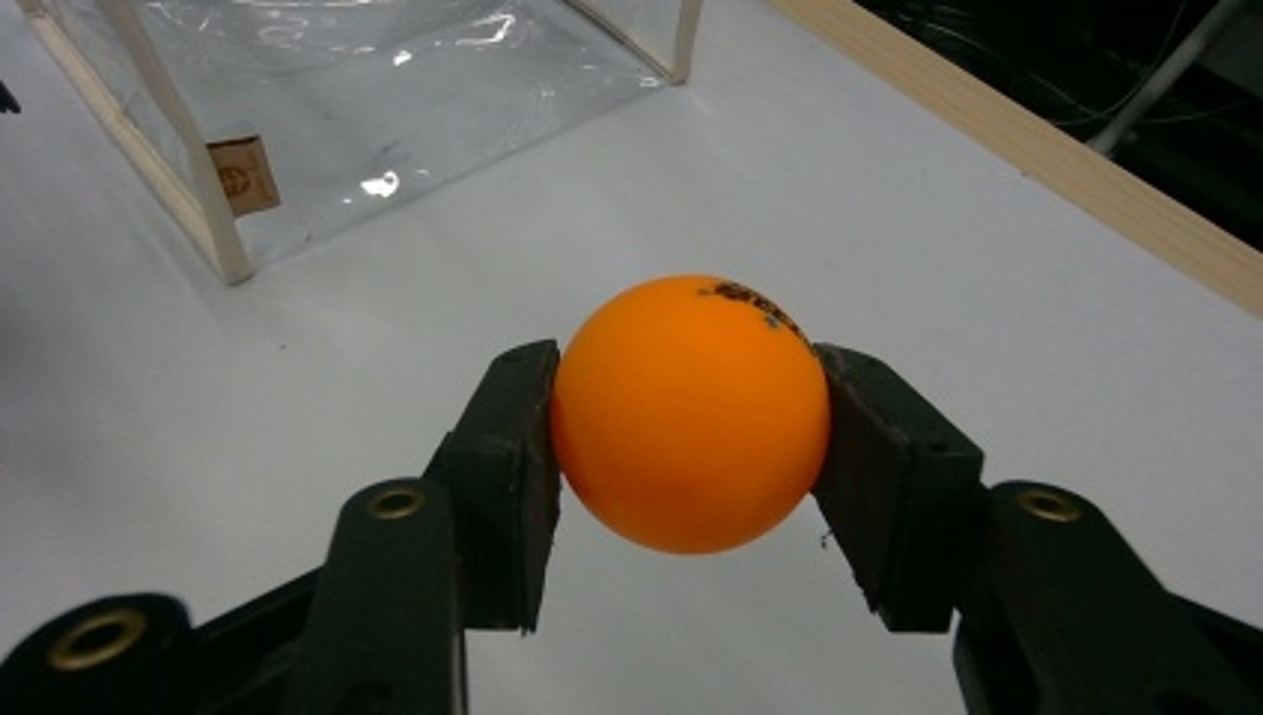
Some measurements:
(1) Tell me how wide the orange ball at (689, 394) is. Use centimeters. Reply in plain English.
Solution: The orange ball at (689, 394) has a width of 3.2 cm.
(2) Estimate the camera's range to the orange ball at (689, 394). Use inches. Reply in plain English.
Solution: The range from the camera to the orange ball at (689, 394) is 2.7 in.
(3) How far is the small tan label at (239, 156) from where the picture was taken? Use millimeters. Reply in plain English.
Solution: The small tan label at (239, 156) sits 219 mm from the camera.
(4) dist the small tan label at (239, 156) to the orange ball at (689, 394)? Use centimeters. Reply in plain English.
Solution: The orange ball at (689, 394) lies at a distance from the small tan label at (239, 156) of about 21.8 cm.
